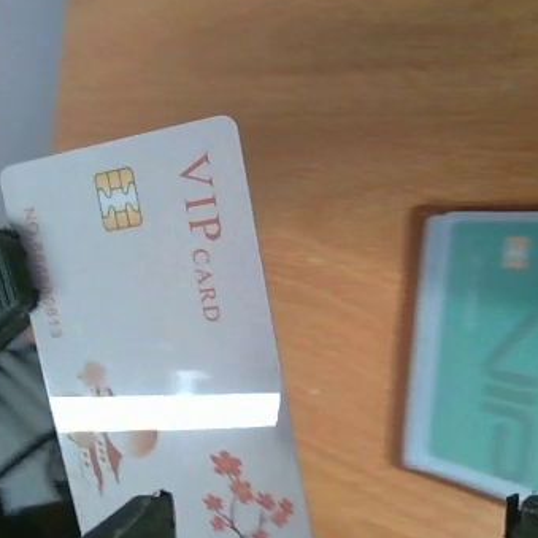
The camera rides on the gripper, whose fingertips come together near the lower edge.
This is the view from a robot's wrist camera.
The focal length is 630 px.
- How far must you still advance to be level with the teal credit card at (516, 280)?
- Roughly 11.8 centimeters.
- left or right of the gripper, the teal credit card at (516, 280)?
- Right!
